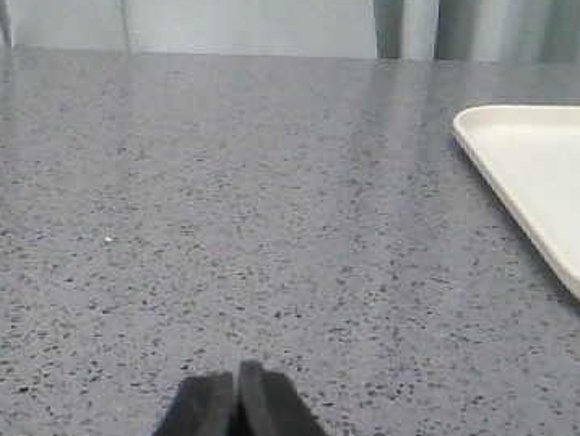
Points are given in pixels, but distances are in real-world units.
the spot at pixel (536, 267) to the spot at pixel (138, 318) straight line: 0.155 meters
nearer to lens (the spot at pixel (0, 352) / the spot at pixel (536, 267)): the spot at pixel (0, 352)
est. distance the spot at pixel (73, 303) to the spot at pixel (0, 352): 0.034 meters
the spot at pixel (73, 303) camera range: 0.272 meters
